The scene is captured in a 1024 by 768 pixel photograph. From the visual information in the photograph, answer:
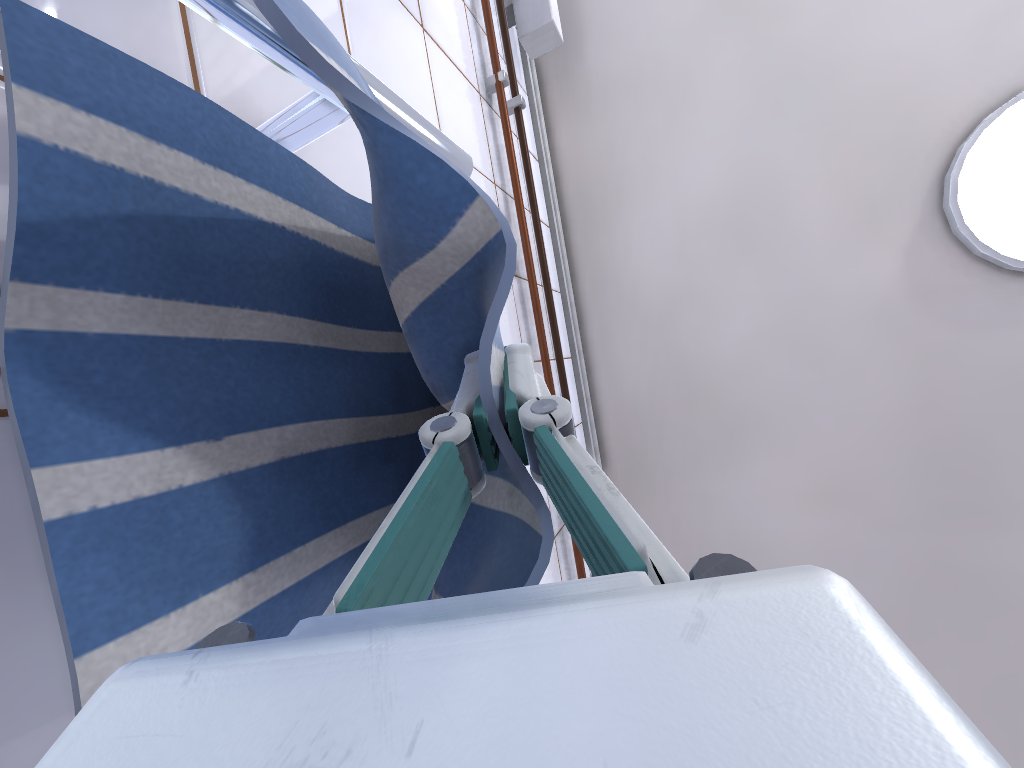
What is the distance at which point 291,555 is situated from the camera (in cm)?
18.4

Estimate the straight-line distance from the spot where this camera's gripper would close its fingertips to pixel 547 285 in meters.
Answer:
0.620

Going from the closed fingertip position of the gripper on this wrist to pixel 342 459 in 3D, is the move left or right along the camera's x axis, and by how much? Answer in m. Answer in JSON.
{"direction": "left", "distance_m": 0.090}

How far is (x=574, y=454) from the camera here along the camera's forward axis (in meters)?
0.103

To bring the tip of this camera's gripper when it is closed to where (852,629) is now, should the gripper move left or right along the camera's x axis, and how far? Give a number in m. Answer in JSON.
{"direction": "right", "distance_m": 0.039}

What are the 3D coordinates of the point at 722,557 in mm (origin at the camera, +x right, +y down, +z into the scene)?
(29, 24, 55)

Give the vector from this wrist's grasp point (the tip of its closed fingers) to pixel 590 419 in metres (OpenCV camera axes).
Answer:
(0.189, 0.082, 0.765)

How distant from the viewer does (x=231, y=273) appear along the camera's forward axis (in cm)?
18.4

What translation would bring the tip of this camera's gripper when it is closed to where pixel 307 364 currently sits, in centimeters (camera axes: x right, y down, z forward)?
(-10.7, -1.2, 4.5)

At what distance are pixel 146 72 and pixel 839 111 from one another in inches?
39.10

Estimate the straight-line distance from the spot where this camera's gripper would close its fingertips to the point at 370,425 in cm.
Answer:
11.0

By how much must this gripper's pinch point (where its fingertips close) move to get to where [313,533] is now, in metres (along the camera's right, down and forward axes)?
(-0.093, 0.072, 0.024)

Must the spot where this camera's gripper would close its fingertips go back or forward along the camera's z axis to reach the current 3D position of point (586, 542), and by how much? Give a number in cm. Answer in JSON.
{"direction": "back", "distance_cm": 7.8}

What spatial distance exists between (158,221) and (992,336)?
3.484 feet

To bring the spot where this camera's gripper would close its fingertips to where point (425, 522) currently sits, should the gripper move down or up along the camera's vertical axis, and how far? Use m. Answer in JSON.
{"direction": "down", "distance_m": 0.034}

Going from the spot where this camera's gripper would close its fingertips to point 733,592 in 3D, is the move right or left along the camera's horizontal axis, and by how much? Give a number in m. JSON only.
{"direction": "right", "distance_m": 0.030}

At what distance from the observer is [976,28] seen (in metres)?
0.638

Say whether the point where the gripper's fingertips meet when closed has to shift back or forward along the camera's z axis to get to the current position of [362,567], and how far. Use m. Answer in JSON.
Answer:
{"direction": "back", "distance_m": 0.089}

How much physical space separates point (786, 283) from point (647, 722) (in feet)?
3.044

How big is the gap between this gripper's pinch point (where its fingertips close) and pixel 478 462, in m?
0.048
